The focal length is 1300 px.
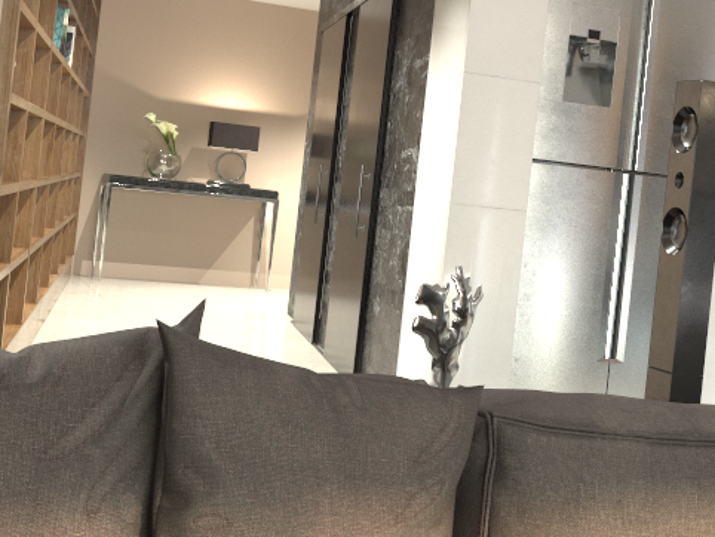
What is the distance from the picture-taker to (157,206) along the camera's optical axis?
11.4 m

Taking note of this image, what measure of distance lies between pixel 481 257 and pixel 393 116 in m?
1.41

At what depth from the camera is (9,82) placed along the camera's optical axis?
430cm

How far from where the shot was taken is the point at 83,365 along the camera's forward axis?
5.54 ft

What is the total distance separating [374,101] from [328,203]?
144 centimetres

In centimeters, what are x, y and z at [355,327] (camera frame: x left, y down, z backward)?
(1, 29, -654)

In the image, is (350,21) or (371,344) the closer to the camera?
(371,344)

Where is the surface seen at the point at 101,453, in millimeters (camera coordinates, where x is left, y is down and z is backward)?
(307, 221, -1634)

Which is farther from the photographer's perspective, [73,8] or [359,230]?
[73,8]

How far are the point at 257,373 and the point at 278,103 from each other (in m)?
10.1

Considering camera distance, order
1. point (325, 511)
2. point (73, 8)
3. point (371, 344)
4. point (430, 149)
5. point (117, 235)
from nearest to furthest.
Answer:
1. point (325, 511)
2. point (430, 149)
3. point (371, 344)
4. point (73, 8)
5. point (117, 235)

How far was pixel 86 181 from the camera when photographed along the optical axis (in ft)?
36.6

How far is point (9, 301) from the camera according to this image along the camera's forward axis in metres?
6.19

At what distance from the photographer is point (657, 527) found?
6.22 feet

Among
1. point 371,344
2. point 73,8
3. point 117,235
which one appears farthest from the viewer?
point 117,235

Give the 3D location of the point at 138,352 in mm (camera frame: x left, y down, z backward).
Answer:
(278, 105, -1716)

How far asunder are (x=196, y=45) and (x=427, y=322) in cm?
911

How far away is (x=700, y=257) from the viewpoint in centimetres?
253

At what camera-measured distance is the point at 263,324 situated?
29.0 feet

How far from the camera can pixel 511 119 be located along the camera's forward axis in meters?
5.05

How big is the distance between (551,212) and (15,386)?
3710mm

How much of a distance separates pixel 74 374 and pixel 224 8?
1001 cm

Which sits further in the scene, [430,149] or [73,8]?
[73,8]
